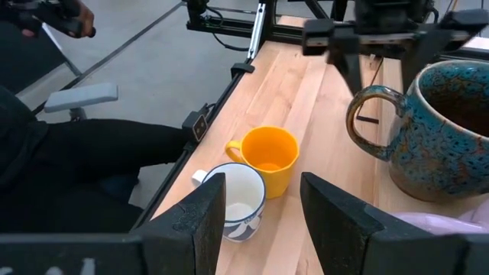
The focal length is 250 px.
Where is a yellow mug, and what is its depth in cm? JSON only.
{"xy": [267, 146], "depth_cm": 41.7}
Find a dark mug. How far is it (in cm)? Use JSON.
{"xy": [425, 127], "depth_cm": 25.6}
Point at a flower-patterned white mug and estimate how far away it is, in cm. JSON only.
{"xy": [245, 182], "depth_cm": 32.8}
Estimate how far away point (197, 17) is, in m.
0.813
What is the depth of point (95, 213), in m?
0.594
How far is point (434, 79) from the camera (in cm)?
29.7
